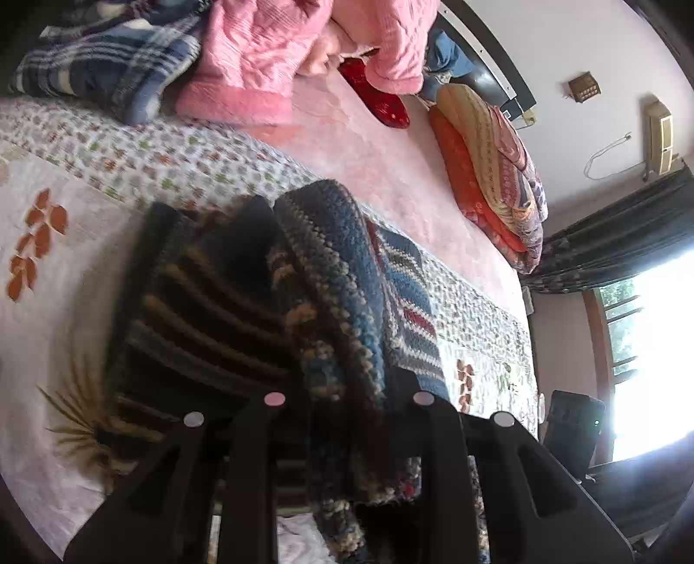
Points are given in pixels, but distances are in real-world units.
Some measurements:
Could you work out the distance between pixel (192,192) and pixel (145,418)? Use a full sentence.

Pixel (192,192) and pixel (145,418) are 0.199 meters apart.

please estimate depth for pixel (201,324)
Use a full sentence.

In camera coordinates, pixel (201,324) has a depth of 0.172 meters.

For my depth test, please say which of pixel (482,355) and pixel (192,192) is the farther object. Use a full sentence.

In terms of distance to the camera, between pixel (482,355) and pixel (192,192) the larger belongs to pixel (482,355).

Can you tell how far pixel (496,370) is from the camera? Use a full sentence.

Along the camera's viewing axis, pixel (496,370) is 0.527 meters out.

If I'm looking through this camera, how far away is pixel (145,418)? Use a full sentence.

By my estimate, pixel (145,418) is 0.125 meters from the camera.

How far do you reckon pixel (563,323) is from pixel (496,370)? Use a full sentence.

In the real scene, pixel (563,323) and pixel (496,370) are separated by 2.200 meters, point to point.

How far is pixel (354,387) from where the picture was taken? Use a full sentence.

The distance from the camera to pixel (354,387) comes out to 0.083 meters.

